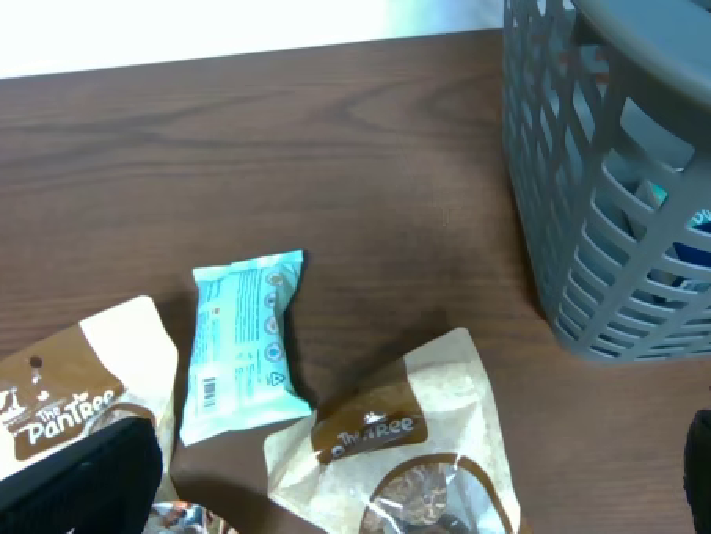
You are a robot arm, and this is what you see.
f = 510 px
[request] If the left and right halves of the photo were swapped, would the teal packet @ (244, 398) end up in the left half?
1. no
2. yes
[reply] 1
[request] If this photo were rotated 90 degrees counterclockwise, would the tan PanTree pouch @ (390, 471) be above or below the teal packet @ (244, 398)?
1. below
2. above
[reply] 2
